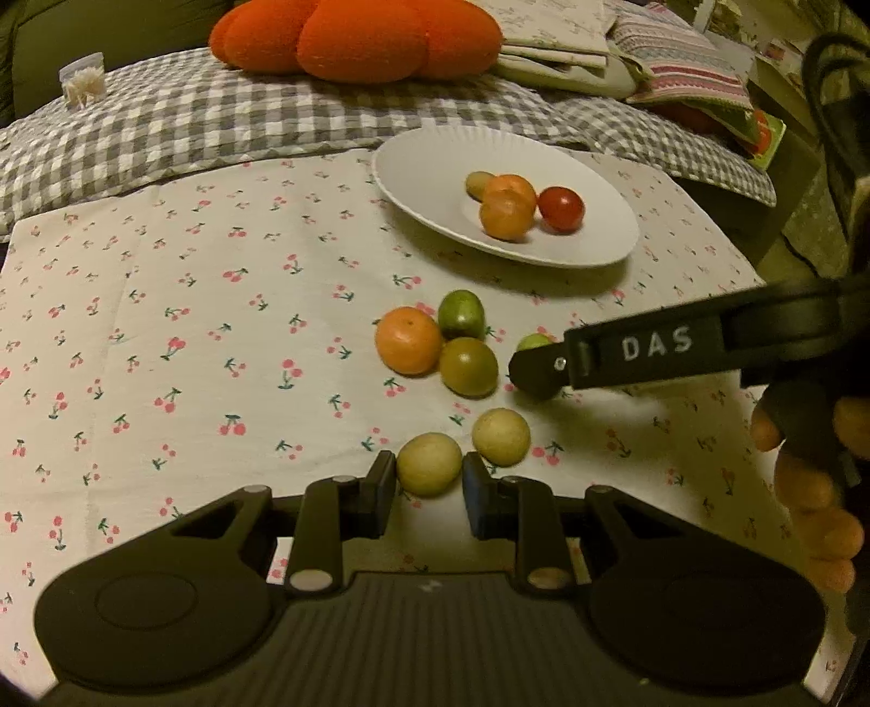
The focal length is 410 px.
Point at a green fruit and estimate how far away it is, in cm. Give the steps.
Location: (461, 314)
Edges: (437, 315), (484, 314)
Size in the image = √((484 − 437)² + (315 − 314)²) = 47 px
Real size ≈ 2.6 cm
Depth = focal length × real size ÷ size in the image = 410 × 2.6 ÷ 47 = 22.7 cm
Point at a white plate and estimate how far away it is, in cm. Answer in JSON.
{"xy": [424, 180], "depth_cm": 29.9}
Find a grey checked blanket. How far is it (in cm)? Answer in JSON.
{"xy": [217, 125], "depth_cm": 29.4}
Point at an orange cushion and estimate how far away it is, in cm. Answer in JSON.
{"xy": [354, 38], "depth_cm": 27.9}
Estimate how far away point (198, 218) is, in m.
0.271
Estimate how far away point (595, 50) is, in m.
0.447
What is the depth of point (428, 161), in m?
0.310
